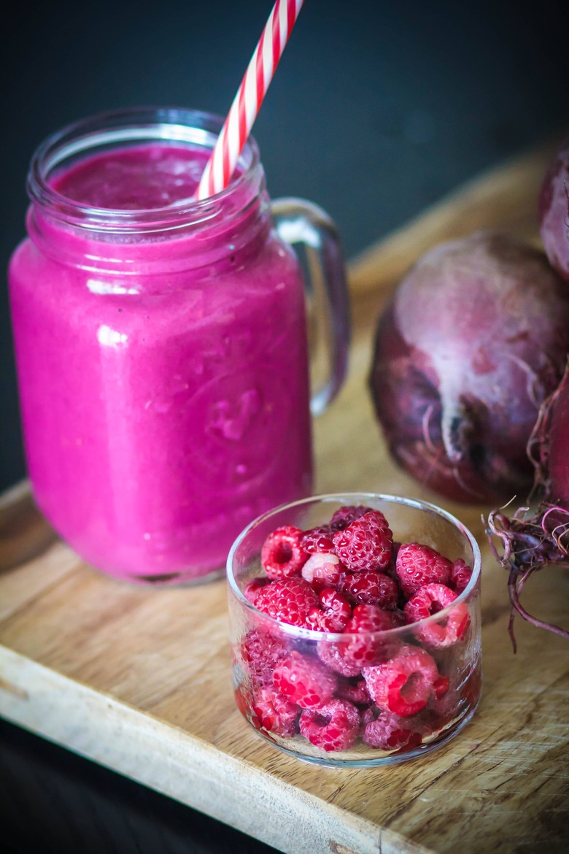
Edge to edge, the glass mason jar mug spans 95 millimeters.
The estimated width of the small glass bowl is 68 millimeters.
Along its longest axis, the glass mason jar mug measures 135 millimeters.
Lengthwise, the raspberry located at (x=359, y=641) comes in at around 20 millimeters.
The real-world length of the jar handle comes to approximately 65 millimeters.
